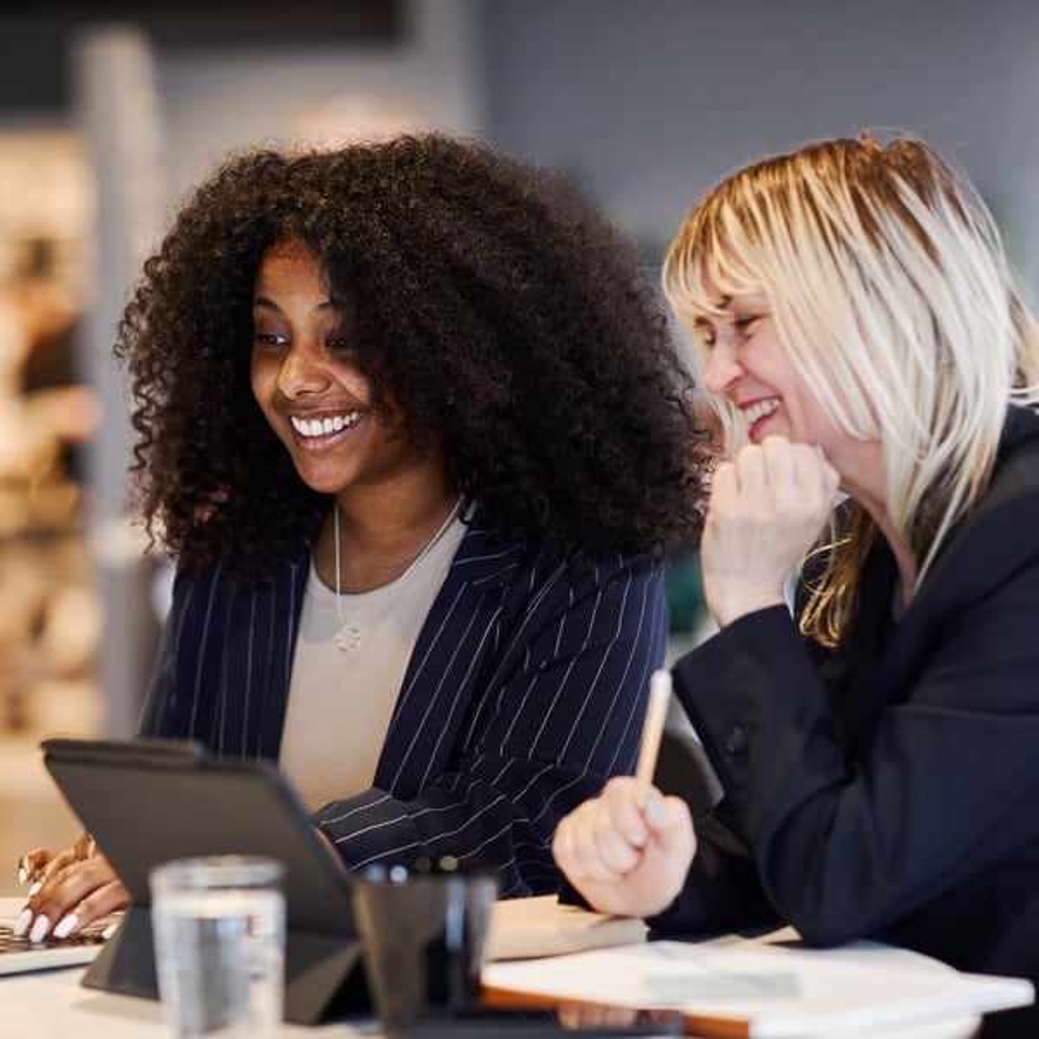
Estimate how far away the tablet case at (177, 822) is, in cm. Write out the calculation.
Edges: (82, 980), (366, 980)
True size ≈ 16.2 cm
Size in the image = 366 − 82 = 284 px
Focal length ≈ 4960 px
Depth = focal length × true size / size in the image = 4960 × 16.2 / 284 = 282.9 cm
